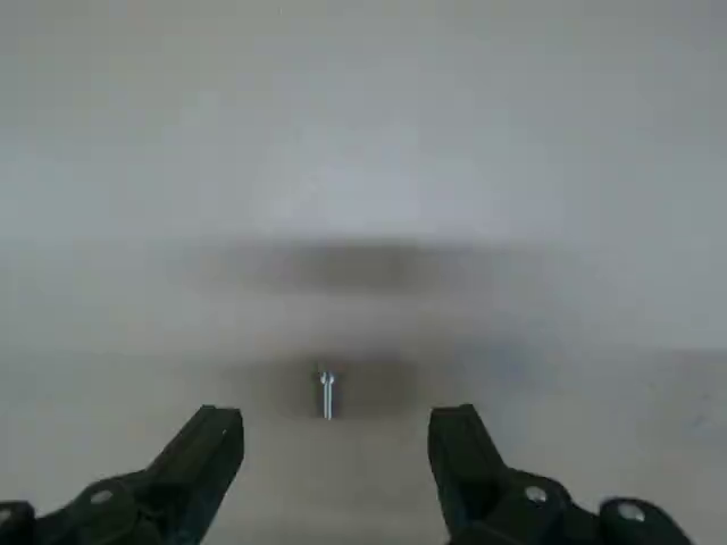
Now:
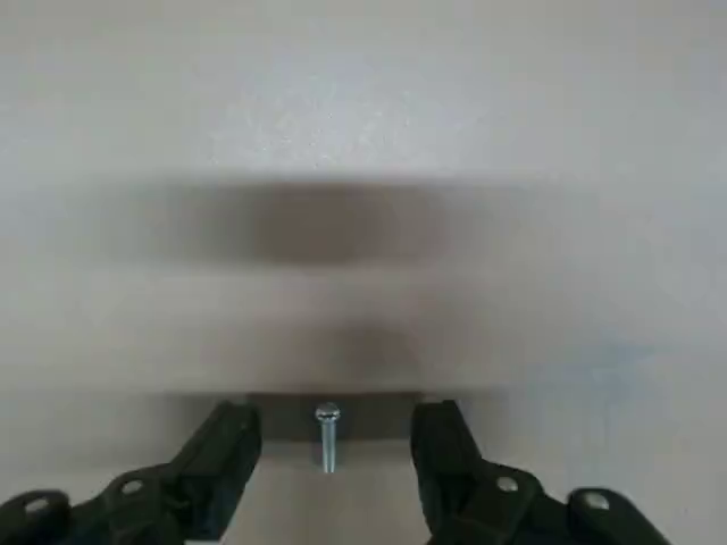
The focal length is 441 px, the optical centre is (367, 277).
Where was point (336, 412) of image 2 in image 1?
[333, 378]
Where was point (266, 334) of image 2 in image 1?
[292, 327]
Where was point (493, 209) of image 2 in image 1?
[429, 255]
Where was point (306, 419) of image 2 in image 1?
[314, 383]
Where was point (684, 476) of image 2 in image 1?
[563, 434]
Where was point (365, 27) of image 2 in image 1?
[354, 153]
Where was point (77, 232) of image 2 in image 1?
[187, 263]
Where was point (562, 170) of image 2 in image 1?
[471, 233]
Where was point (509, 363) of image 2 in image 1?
[442, 352]
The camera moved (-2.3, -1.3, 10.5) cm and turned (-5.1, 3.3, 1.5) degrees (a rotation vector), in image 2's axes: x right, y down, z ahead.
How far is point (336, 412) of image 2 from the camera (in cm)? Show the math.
In image 1: (333, 378)
Lens distortion: small
With the camera's turn undone = (333, 378) rotated by (5.1, -3.3, -1.5) degrees = (310, 339)
Shift in y = 339 − 412 = -73 px
Pixels from centre = 339 − 277 = 62 px
Depth = (focal length × move down − pixels from centre × move ahead) / shift = (441 × (-1.3) − 62 × 10.5) / (-73) = (-573.3 − 651) / (-73) = -1224.3 / (-73) = 16.8 cm
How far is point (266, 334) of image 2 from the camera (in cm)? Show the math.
In image 1: (292, 327)
Lens distortion: small
With the camera's turn undone = (292, 327) rotated by (5.1, -3.3, -1.5) degrees = (267, 290)
Shift in y = 290 − 334 = -44 px
Pixels from centre = 290 − 277 = 13 px
Depth = (focal length × move down − pixels from centre × move ahead) / shift = (441 × (-1.3) − 13 × 10.5) / (-44) = (-573.3 − 136.5) / (-44) = -709.8 / (-44) = 16.1 cm
